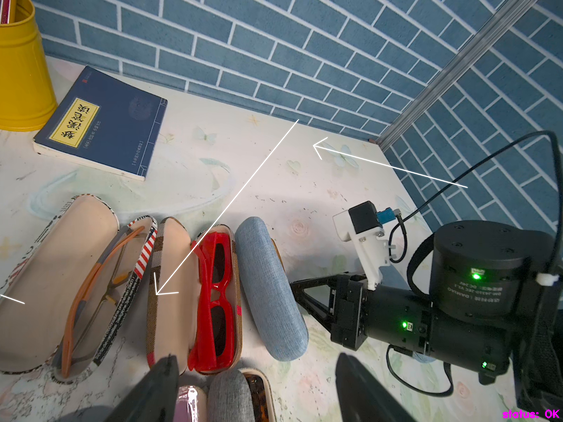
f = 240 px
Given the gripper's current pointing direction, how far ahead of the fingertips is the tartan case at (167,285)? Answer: 5.0 inches
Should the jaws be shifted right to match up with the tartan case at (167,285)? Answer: nope
